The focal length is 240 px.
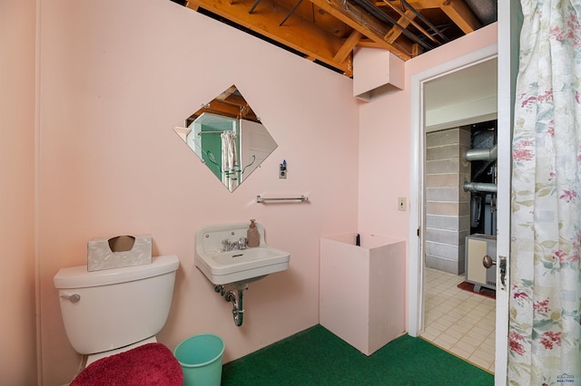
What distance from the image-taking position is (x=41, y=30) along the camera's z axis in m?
1.10

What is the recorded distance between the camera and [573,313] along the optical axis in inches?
28.8

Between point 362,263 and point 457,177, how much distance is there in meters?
2.68

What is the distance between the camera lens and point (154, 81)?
1357mm

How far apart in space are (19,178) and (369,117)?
234 cm

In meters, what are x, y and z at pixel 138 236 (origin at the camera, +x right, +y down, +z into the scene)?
(-0.77, 0.22, 1.24)

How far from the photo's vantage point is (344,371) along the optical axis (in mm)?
1575

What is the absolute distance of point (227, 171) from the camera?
5.33ft

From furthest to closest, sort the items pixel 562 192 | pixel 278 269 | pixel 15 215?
pixel 278 269 → pixel 15 215 → pixel 562 192

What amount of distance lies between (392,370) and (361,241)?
3.35 ft

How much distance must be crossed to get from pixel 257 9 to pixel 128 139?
120 centimetres

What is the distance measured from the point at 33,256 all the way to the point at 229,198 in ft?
3.11

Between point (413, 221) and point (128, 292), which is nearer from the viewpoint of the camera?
point (128, 292)

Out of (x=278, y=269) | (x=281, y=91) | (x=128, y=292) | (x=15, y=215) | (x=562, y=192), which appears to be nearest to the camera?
(x=562, y=192)

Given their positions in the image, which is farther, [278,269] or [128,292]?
[278,269]

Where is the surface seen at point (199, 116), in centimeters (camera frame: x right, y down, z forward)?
(-56, -47, 150)

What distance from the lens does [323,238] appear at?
208cm

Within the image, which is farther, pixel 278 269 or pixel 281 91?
pixel 281 91

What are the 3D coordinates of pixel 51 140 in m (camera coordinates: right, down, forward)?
(-1.10, -0.24, 1.12)

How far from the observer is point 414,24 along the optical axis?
5.50 feet

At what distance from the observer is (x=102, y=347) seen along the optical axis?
3.54 feet

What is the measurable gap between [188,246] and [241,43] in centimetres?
138

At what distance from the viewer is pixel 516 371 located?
799 mm
